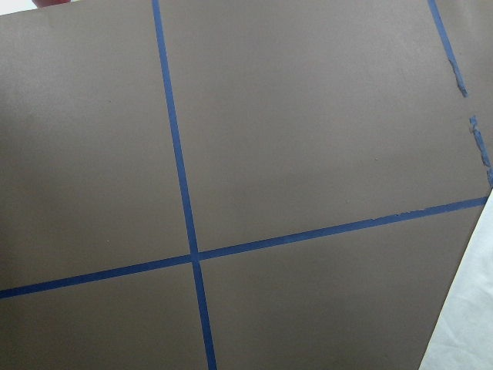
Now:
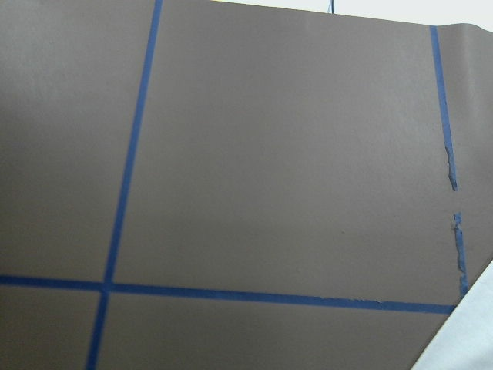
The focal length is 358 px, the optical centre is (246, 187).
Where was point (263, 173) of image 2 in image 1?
[295, 127]
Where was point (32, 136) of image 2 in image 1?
[87, 149]
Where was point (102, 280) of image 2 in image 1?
[189, 253]
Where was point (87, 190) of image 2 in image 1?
[150, 183]
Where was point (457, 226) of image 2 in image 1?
[474, 128]
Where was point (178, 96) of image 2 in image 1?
[200, 79]
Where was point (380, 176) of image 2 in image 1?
[397, 102]
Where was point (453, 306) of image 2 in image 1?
[486, 197]
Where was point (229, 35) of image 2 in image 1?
[227, 9]
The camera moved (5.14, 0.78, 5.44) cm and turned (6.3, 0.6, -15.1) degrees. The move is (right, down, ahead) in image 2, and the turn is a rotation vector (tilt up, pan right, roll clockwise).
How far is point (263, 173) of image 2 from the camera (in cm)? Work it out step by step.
Match in image 1: (295, 127)
Lens distortion: small
Without the rotation = (295, 127) rotated by (-6.3, -0.6, 15.1) degrees = (299, 181)
Disparity in x = 299 − 263 = 36 px
Pixels from centre = 299 − 246 = 53 px
Depth = (focal length × move right − pixels from centre × move ahead) / disparity = (358 × 5.14 − 53 × 5.44) / 36 = (1840.12 − 288.32) / 36 = 1551.8 / 36 = 43.1 cm
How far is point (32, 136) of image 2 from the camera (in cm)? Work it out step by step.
Match in image 1: (87, 149)
Lens distortion: small
Without the rotation = (87, 149) rotated by (-6.3, -0.6, 15.1) degrees = (95, 148)
Disparity in x = 95 − 32 = 63 px
Pixels from centre = 95 − 246 = -151 px
Depth = (focal length × move right − pixels from centre × move ahead) / disparity = (358 × 5.14 − (-151) × 5.44) / 63 = (1840.12 − (-821.44)) / 63 = 2661.56 / 63 = 42.2 cm
